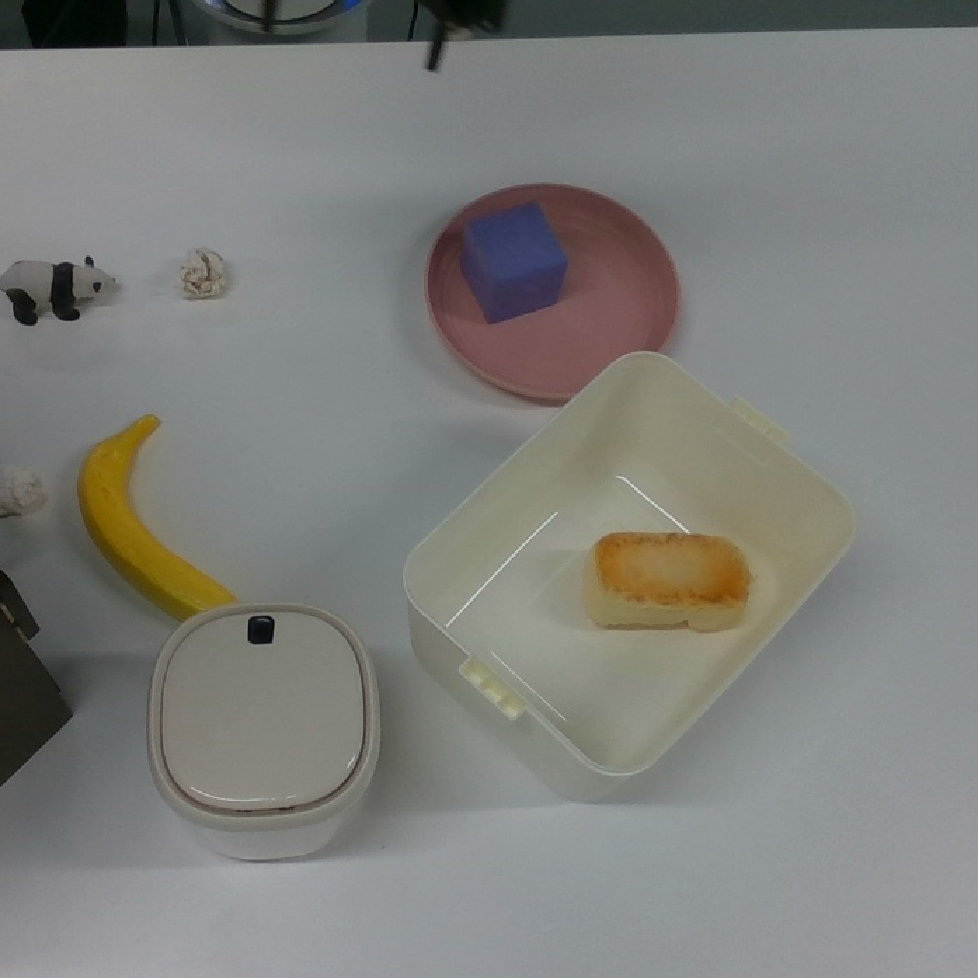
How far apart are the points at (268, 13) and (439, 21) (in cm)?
9.3
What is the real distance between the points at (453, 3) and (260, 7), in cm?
10.3
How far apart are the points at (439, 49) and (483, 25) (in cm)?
3.4
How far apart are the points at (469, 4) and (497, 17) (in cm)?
1.8
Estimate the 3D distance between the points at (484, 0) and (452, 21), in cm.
2.4
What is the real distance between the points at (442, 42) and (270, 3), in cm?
9.3
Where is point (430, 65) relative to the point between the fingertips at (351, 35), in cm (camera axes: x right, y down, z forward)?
4.3, 1.8, -0.5
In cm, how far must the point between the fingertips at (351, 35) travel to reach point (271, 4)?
4.8
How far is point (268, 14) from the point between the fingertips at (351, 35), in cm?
4.9
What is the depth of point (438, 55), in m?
0.68
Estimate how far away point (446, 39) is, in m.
0.67
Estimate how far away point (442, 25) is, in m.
0.65
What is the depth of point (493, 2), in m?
0.63
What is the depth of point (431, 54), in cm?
67.4
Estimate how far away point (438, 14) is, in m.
0.64
